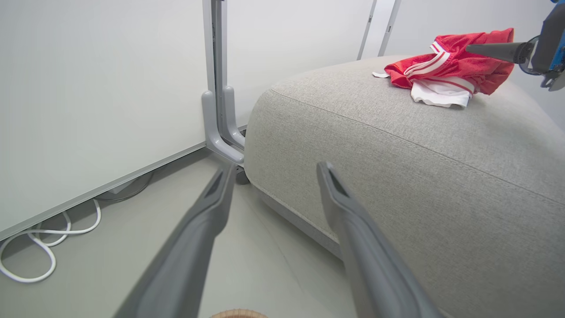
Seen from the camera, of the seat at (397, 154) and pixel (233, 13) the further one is pixel (233, 13).
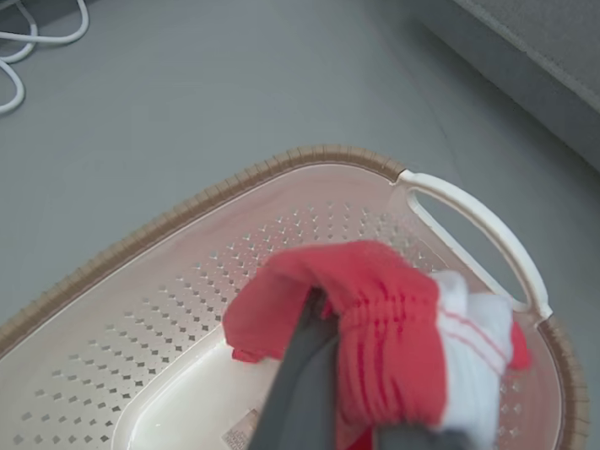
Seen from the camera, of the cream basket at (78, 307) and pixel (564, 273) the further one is pixel (564, 273).
